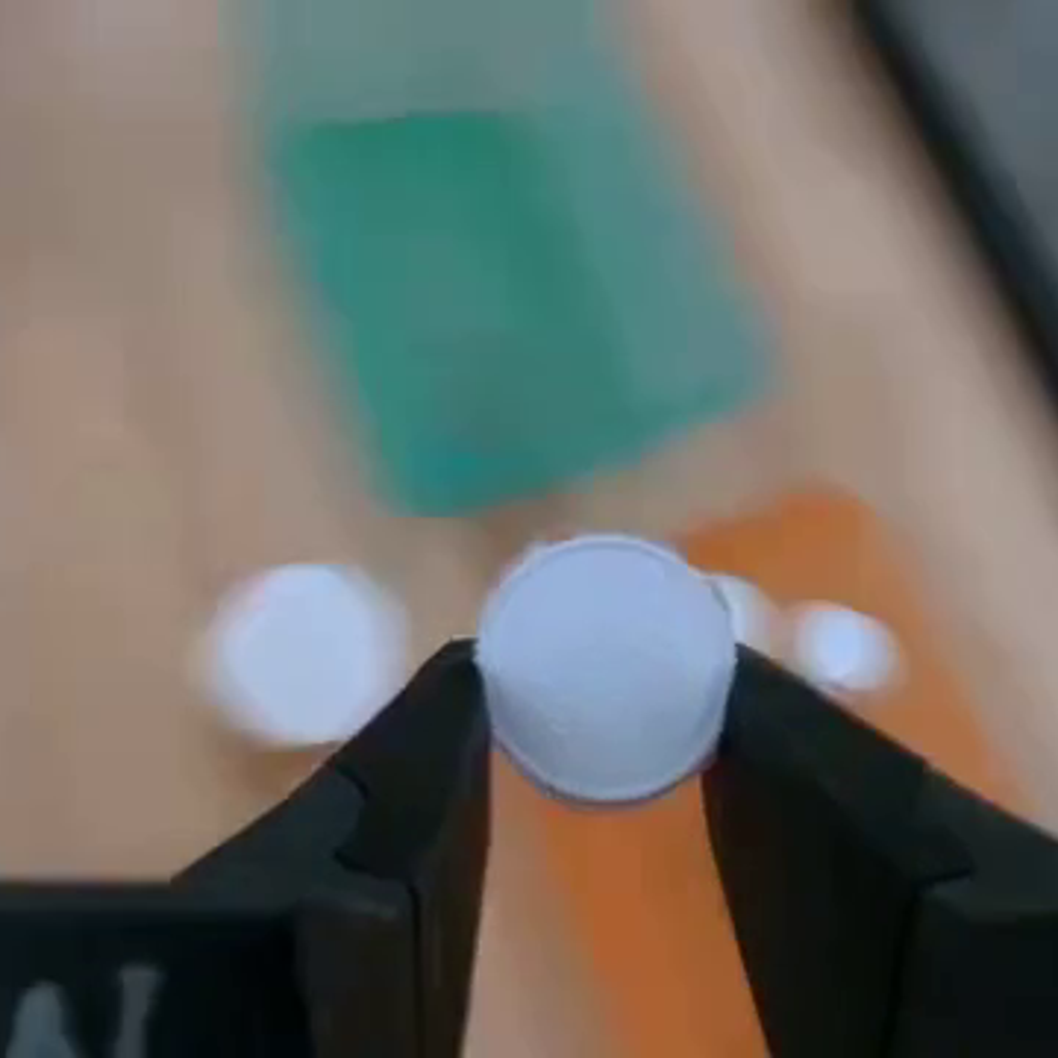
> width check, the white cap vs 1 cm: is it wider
yep
